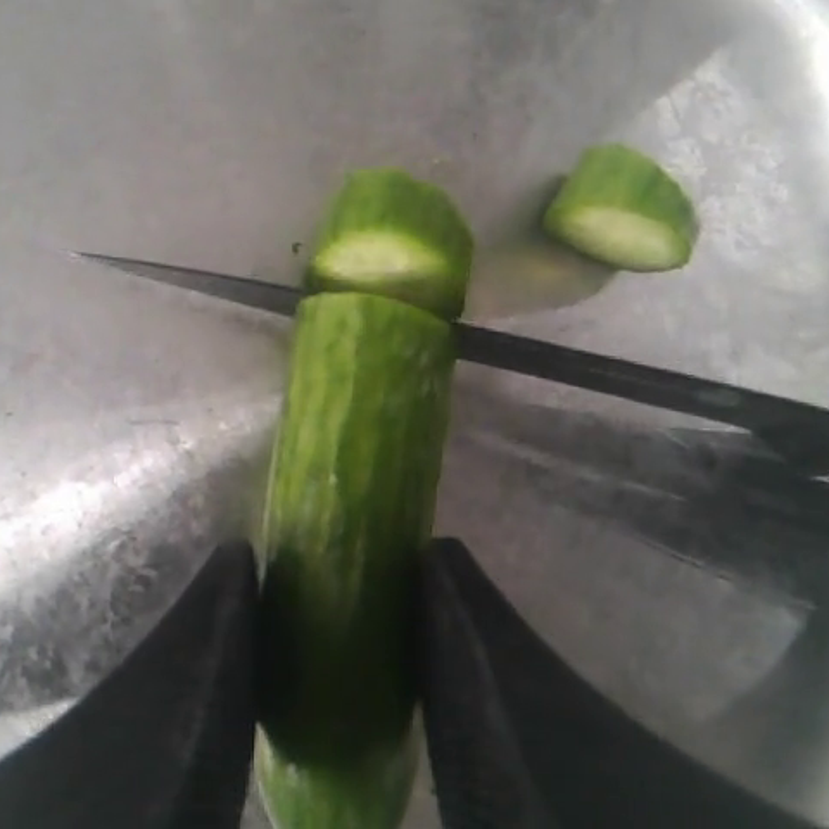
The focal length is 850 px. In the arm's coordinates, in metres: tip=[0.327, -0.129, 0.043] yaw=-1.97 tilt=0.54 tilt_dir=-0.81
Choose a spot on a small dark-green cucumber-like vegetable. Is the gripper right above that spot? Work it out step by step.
Small dark-green cucumber-like vegetable: pixel (356, 520)
Spot straight below the gripper: (338, 603)
Error right in the picture ≈ -0.002 m
Error up in the picture ≈ 0.011 m
Picture right, in the arm's axes = (cos(yaw), sin(yaw)) = (cos(-1.97), sin(-1.97)) = (-0.389, -0.921)
Picture up, in the arm's axes = (-sin(yaw), cos(yaw)) = (0.921, -0.389)
Move = error right · picture right + error up · picture up = -0.002 · (-0.389, -0.921) + 0.011 · (0.921, -0.389) = (0.011, -0.002) m
Goal = tip + move = (0.327, -0.129) + (0.011, -0.002) = (0.338, -0.131) m
Length of the move = √(0.011² + (-0.002)²) = 0.011 m
Lined up (within 0.02 m)? 0.011 < 0.02, so yes
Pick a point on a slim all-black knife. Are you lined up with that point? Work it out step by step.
Slim all-black knife: pixel (572, 367)
Spot straight below the gripper: (338, 603)
Error right in the picture ≈ 0.047 m
Error up in the picture ≈ 0.037 m
Picture right, in the arm's axes = (cos(yaw), sin(yaw)) = (cos(-1.97), sin(-1.97)) = (-0.389, -0.921)
Picture up, in the arm's axes = (-sin(yaw), cos(yaw)) = (0.921, -0.389)
Move = error right · picture right + error up · picture up = 0.047 · (-0.389, -0.921) + 0.037 · (0.921, -0.389) = (0.016, -0.058) m
Goal = tip + move = (0.327, -0.129) + (0.016, -0.058) = (0.343, -0.187) m
Length of the move = √(0.016² + (-0.058)²) = 0.060 m
Lined up (within 0.02 m)? 0.060 ≥ 0.02, so no
